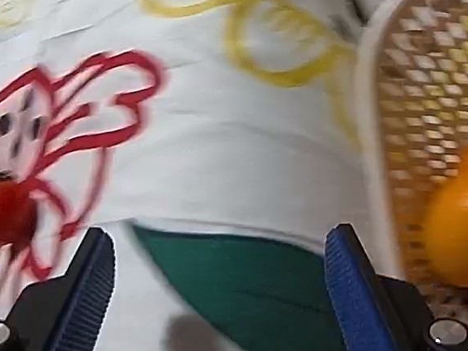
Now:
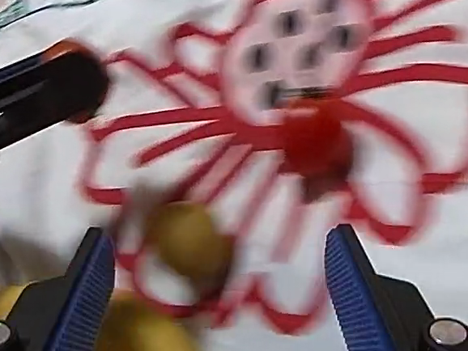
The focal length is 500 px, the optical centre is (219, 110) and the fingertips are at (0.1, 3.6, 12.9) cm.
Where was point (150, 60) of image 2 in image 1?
out of view
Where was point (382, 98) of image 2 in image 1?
[52, 171]
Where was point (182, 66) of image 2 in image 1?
out of view
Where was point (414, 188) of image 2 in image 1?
[58, 237]
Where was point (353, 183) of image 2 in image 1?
[33, 242]
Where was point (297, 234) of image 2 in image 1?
[2, 286]
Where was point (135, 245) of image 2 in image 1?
out of view
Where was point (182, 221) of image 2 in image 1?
out of view
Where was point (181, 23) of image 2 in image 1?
out of view
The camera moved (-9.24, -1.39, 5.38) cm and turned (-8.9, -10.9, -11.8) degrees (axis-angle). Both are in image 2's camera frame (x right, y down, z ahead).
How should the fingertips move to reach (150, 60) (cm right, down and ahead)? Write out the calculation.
In image 1: out of view, so can't triangulate
Depth by eye ≈ 23.7 cm
Right of the camera = (x - centre x) · depth / focal length = (150 - 219) · 23.7 / 500 = -3.3 cm
Down from the camera = (y - centre y) · depth / focal length = (60 - 110) · 23.7 / 500 = -2.4 cm
From the fingertips = (right, down, depth) - fingertips = (-3.3, -2.4, 23.7) - (0.1, 3.6, 12.9) = (-3.4, -6.0, 10.8) cm
Is that point where the fingertips would close? no
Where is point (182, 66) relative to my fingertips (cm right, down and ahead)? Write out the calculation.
In image 1: out of view, so can't triangulate
Depth by eye ≈ 23.2 cm
Right of the camera = (x - centre x) · depth / focal length = (182 - 219) · 23.2 / 500 = -1.7 cm
Down from the camera = (y - centre y) · depth / focal length = (66 - 110) · 23.2 / 500 = -2.0 cm
From the fingertips = (right, down, depth) - fingertips = (-1.7, -2.0, 23.2) - (0.1, 3.6, 12.9) = (-1.8, -5.6, 10.3) cm
Is that point where the fingertips would close? no
